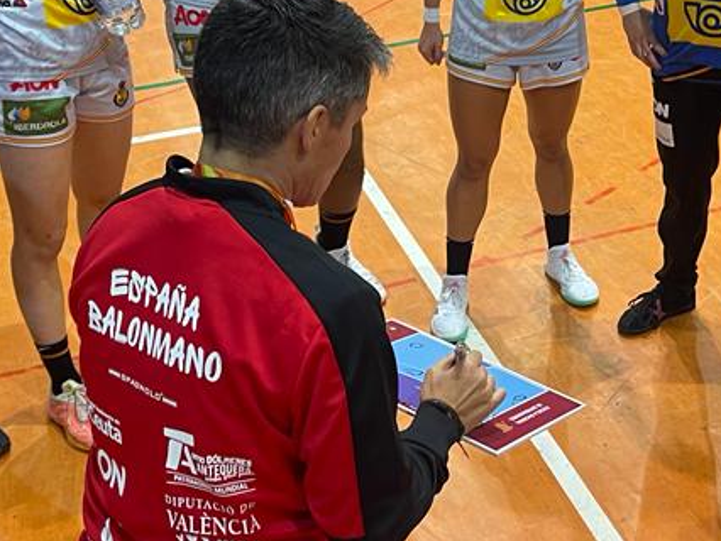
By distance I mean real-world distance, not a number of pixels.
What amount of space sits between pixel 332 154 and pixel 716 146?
235 cm

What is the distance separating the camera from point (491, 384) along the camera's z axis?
2.09 metres

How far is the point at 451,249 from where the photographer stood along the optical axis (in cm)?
441

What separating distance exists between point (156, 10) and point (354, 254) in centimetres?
334

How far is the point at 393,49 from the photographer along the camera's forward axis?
21.6ft

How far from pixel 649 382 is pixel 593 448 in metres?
0.40

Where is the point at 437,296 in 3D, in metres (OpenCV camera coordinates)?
(0.29, 0.10, 4.64)

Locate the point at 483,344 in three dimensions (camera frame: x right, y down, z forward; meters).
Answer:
(0.43, 0.26, 4.33)

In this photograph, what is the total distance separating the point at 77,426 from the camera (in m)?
4.06

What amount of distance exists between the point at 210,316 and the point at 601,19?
5.54m

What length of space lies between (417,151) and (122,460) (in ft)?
12.8

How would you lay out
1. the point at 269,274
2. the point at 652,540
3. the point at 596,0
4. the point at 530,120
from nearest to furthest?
the point at 269,274 → the point at 652,540 → the point at 530,120 → the point at 596,0

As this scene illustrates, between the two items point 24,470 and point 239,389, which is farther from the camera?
point 24,470

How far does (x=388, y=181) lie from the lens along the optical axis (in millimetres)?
5447

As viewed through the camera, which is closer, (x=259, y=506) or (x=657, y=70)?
(x=259, y=506)

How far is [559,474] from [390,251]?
59.9 inches

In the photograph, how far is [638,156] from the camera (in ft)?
17.8

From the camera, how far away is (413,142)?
574 cm

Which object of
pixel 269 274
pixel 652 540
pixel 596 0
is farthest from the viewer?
pixel 596 0

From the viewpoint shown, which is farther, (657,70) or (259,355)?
(657,70)

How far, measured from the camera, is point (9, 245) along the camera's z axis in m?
5.29

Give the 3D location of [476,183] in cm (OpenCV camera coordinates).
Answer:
(41, -31, 431)

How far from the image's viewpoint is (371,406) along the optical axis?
1.73 meters
